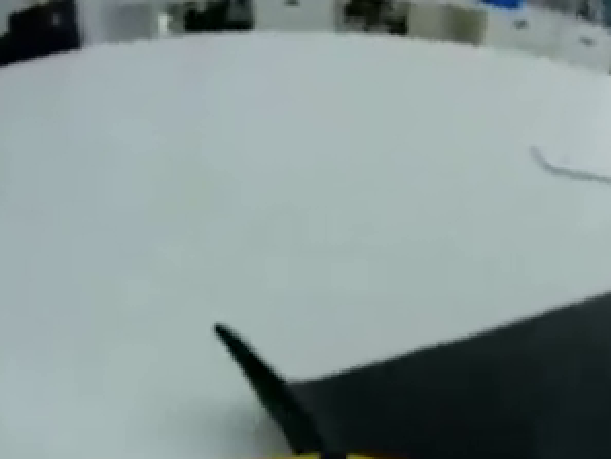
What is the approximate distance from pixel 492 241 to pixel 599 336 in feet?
0.341

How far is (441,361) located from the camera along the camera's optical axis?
0.207 meters

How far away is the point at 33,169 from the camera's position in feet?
1.441

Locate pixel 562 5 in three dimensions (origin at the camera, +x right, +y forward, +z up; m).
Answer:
(2.032, 2.784, 1.905)

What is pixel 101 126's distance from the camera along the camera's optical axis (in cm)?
51.7

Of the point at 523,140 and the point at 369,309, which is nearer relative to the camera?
the point at 369,309

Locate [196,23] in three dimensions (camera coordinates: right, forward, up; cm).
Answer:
(-66.9, 241.2, 126.4)

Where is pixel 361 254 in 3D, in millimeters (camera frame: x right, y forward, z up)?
(36, 286, -16)

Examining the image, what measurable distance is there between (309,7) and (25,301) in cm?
210.9

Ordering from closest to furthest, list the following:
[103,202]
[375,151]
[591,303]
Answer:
[591,303], [103,202], [375,151]

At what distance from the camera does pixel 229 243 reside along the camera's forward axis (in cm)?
30.3

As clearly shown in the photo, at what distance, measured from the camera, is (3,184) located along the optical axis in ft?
1.389

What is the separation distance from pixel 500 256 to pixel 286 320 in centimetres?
15.2

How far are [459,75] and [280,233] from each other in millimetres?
492

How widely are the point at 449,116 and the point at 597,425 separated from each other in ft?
1.296

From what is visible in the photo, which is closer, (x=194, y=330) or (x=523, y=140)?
(x=194, y=330)

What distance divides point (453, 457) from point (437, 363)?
54 millimetres

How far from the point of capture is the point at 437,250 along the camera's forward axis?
0.287 meters

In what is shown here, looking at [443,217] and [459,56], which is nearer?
[443,217]

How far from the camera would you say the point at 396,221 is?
1.031ft

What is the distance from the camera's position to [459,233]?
0.300 m

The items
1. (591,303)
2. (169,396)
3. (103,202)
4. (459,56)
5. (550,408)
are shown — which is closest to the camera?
(550,408)

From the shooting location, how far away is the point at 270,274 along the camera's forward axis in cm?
27.4
